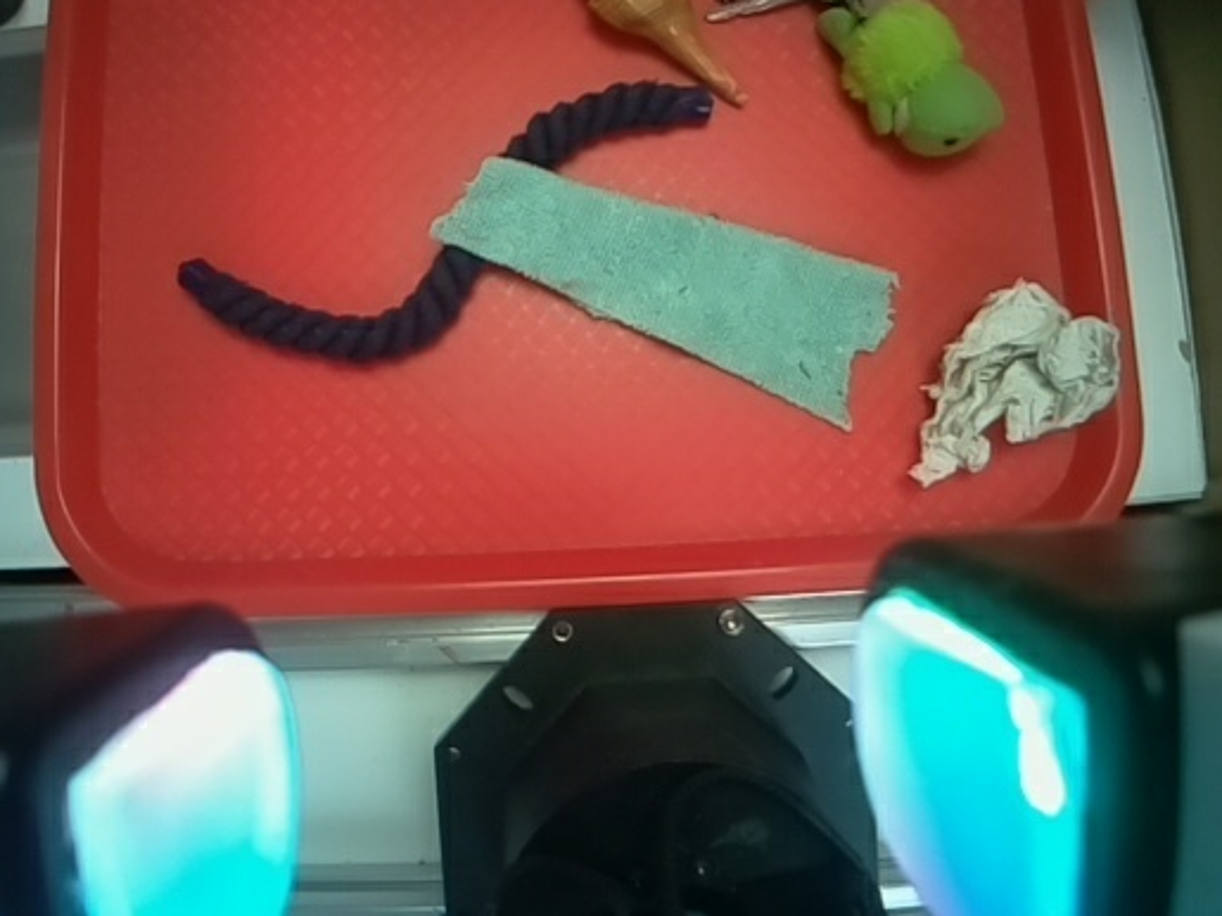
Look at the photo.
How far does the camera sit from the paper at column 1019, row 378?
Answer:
27.1 centimeters
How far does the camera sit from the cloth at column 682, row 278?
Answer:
29.0 centimeters
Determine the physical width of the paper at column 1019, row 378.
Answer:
6.6 centimeters
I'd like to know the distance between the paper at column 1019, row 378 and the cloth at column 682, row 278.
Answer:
12.4 centimeters
